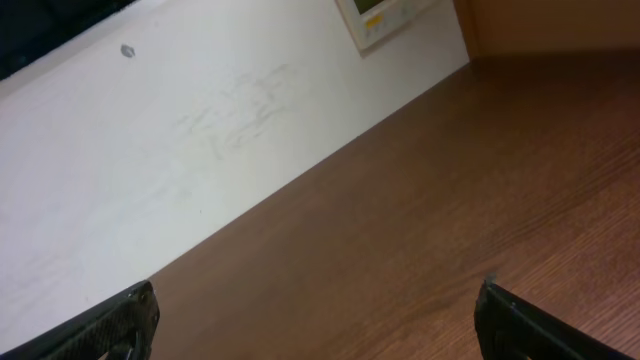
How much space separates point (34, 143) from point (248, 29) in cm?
38.1

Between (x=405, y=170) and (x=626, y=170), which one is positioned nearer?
(x=626, y=170)

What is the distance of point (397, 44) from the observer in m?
0.631

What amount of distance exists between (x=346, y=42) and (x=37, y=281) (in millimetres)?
693

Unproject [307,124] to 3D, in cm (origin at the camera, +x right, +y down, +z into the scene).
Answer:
(-1.8, -10.5, 62.5)

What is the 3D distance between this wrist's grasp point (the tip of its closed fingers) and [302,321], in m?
0.264

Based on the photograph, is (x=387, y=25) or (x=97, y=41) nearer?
(x=97, y=41)

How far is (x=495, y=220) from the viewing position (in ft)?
1.034

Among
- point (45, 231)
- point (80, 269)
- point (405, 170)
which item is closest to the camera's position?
point (405, 170)

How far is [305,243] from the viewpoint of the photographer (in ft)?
1.457

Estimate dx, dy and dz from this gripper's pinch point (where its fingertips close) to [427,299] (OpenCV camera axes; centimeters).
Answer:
(9.7, 7.0, 18.8)

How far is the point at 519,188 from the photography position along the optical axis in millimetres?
332

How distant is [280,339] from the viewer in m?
0.328

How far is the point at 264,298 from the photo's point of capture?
394 millimetres

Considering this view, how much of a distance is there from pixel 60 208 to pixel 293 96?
0.439 m

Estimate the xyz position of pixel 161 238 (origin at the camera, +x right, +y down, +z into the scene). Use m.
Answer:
(-0.291, 0.111, 0.604)

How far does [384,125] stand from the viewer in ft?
2.108

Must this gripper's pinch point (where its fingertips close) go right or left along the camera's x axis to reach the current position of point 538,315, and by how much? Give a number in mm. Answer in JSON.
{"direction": "right", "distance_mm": 50}

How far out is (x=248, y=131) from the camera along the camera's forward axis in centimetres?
59.5

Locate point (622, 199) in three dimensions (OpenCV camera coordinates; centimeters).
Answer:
(25.4, 1.7, 26.7)

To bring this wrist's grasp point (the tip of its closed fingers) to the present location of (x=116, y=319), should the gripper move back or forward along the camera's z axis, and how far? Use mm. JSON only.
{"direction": "back", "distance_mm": 19}

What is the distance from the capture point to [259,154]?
613 millimetres

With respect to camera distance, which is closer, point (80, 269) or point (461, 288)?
point (461, 288)

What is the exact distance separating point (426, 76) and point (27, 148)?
2.354 feet

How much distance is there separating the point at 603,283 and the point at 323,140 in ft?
1.586

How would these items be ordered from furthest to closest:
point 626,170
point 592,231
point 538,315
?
point 626,170 > point 592,231 > point 538,315

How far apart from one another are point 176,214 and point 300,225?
0.259m
